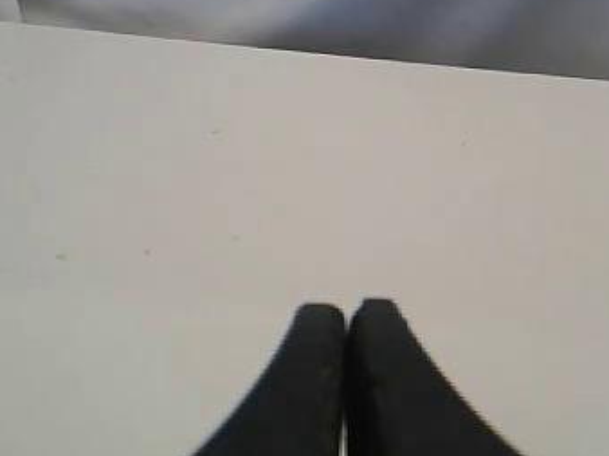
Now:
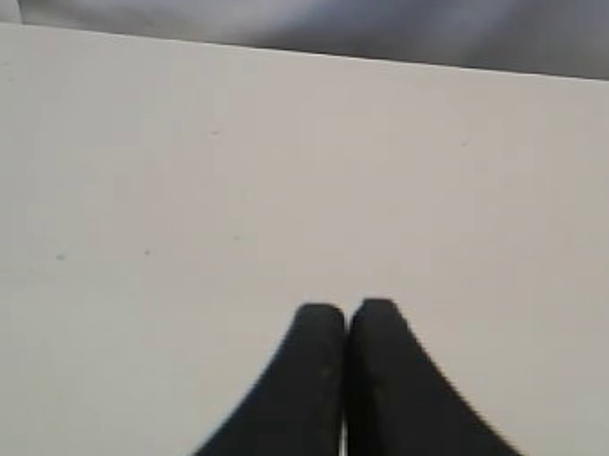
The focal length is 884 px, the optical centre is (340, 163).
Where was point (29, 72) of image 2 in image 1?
[29, 72]
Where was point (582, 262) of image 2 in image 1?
[585, 262]
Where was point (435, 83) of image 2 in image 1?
[436, 83]
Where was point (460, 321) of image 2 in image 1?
[462, 322]
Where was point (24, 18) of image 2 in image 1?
[24, 18]
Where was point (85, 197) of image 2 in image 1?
[84, 197]
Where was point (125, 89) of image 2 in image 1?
[125, 88]
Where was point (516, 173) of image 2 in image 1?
[518, 174]
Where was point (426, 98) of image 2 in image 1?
[427, 98]
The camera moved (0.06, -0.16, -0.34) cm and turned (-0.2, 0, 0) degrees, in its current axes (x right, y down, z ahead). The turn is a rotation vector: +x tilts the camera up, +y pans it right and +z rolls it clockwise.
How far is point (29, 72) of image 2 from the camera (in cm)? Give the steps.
Same point in image 1: (29, 72)
Lens distortion: small
Corrected for the turn = (29, 72) rotated by (0.2, 0, 0) degrees = (29, 69)
Parallax in y = 69 - 72 = -3 px, too small to triangulate
Depth by eye ≈ 63.3 cm
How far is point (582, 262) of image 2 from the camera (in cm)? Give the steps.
Same point in image 1: (585, 262)
Lens distortion: small
Corrected for the turn = (585, 262) rotated by (0.2, 0, 0) degrees = (585, 259)
Parallax in x = 585 - 582 = 3 px, too small to triangulate
Depth by eye ≈ 47.8 cm
